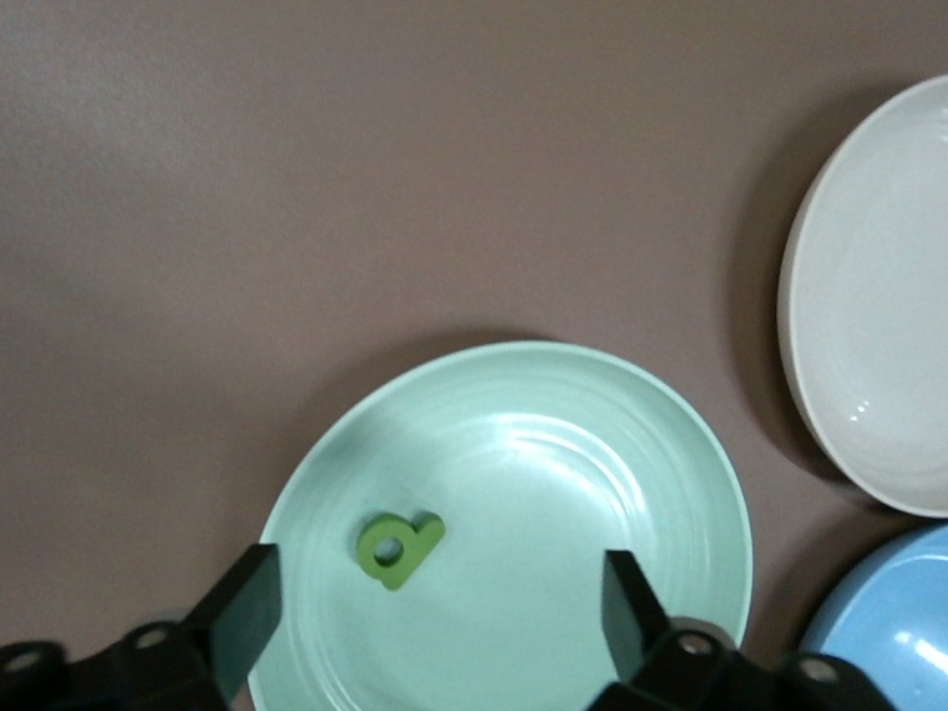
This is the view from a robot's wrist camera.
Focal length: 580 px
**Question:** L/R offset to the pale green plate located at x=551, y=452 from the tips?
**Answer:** right 4.0cm

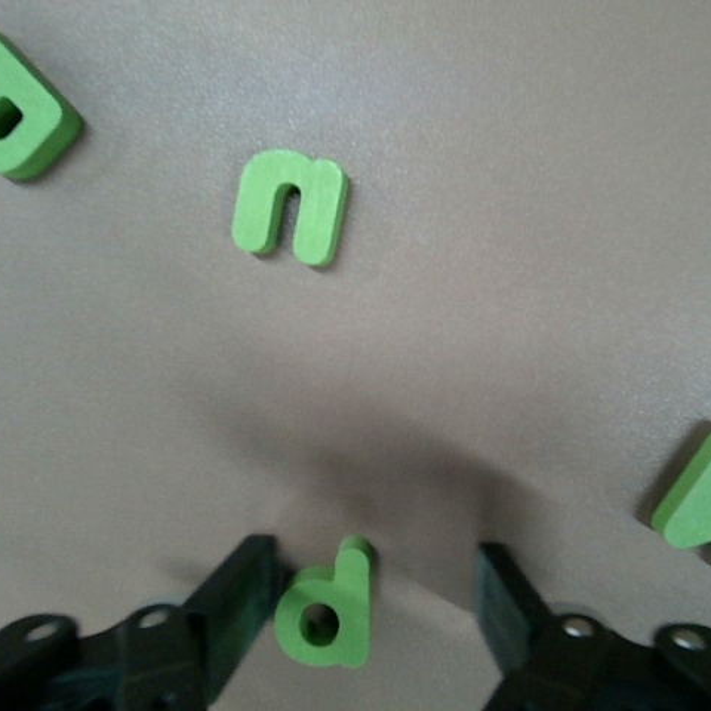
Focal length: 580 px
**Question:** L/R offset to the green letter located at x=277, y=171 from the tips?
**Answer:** left 2.0cm

